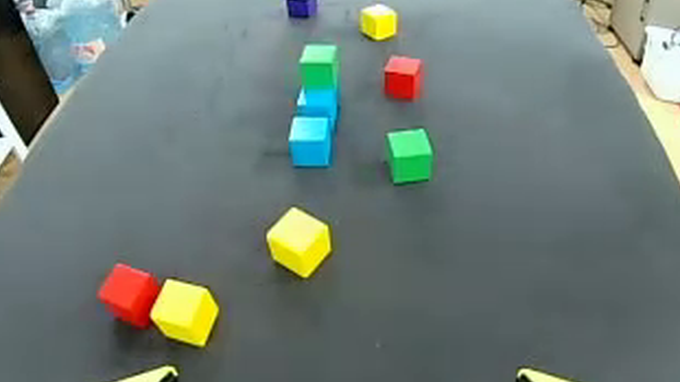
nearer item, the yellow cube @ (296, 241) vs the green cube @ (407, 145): yellow cube
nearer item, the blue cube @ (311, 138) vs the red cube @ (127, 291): red cube
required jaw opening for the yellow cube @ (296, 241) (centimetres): 3.9
